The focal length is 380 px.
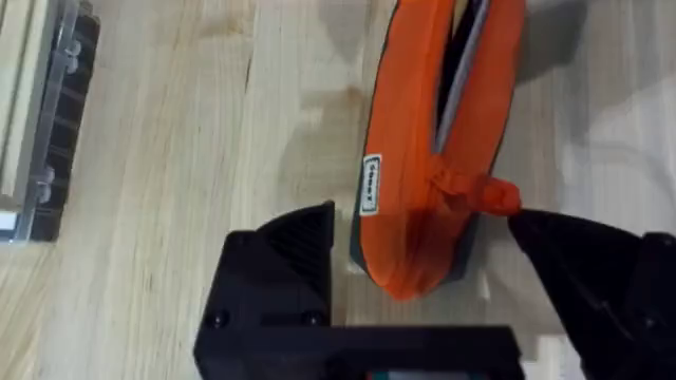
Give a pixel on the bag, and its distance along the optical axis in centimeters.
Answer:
(424, 158), 18.8 centimeters

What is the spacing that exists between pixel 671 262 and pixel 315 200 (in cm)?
20.3

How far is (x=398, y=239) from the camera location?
0.195m

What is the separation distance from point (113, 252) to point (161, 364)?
91mm

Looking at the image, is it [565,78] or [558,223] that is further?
[565,78]

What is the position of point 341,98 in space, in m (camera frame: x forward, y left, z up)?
(0.295, -0.005, 0.073)

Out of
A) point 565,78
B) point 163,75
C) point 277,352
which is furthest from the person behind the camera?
point 163,75

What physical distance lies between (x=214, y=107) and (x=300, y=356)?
255mm

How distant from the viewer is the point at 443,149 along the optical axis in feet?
0.634

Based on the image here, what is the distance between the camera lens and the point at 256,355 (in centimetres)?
9.5

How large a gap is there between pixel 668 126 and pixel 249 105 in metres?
0.297

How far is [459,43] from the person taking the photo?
191mm

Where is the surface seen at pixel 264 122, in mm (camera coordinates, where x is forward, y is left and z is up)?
(299, 55, 55)

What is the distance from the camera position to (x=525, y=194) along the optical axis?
0.869 ft

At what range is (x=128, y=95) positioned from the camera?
0.318 m

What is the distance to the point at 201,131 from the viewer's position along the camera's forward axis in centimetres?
30.4

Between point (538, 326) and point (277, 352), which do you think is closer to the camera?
point (277, 352)

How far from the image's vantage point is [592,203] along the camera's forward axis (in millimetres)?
258
